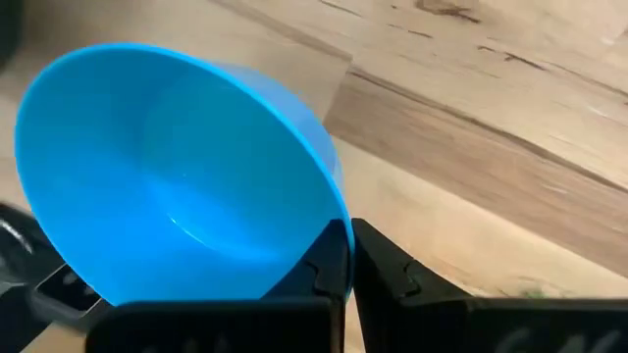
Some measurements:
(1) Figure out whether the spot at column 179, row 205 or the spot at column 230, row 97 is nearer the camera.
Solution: The spot at column 230, row 97
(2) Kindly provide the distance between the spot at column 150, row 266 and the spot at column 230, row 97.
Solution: 8.4 cm
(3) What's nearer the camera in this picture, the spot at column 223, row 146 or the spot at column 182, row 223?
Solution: The spot at column 223, row 146
